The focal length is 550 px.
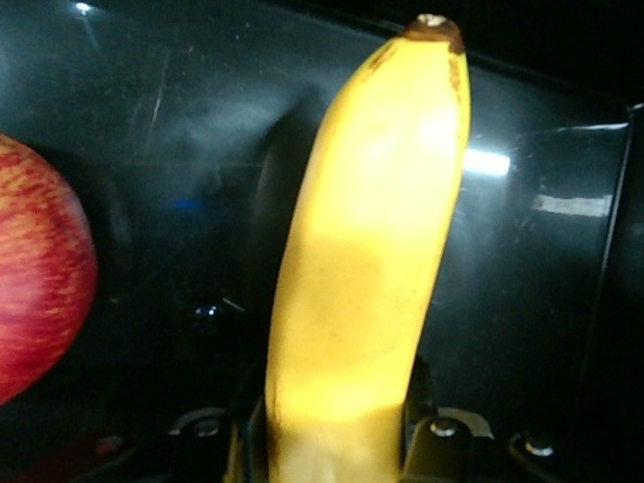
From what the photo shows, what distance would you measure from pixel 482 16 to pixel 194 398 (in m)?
0.152

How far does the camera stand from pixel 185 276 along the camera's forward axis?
0.589 ft

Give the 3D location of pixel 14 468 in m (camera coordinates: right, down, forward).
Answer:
(-0.092, 0.068, 0.177)

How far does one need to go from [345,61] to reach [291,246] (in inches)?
3.35

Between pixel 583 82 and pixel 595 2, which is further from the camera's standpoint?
pixel 583 82

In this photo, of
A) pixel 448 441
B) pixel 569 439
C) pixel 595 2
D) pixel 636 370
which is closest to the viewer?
pixel 448 441

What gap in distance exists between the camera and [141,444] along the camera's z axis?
0.122 metres

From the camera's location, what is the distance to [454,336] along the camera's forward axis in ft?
0.654

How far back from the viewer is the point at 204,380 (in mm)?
184

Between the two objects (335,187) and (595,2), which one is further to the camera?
(595,2)

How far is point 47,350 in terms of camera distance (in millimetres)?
123

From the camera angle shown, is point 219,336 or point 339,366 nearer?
point 339,366

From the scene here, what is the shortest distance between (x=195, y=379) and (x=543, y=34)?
157 millimetres

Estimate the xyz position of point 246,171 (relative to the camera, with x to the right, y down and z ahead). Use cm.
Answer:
(-2.4, -2.3, 18.0)

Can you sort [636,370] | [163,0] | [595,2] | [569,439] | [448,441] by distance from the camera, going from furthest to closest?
[569,439] > [636,370] > [163,0] > [595,2] > [448,441]

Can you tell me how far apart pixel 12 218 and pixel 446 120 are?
0.091m

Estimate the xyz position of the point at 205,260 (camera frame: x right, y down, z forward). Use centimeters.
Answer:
(-3.7, 0.6, 18.0)

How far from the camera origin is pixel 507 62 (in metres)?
0.189

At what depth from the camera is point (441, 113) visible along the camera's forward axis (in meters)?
0.114

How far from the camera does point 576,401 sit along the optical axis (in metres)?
0.213

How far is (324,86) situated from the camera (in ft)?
0.594

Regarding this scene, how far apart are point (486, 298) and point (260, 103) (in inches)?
4.21

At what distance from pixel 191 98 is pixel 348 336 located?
9.7cm
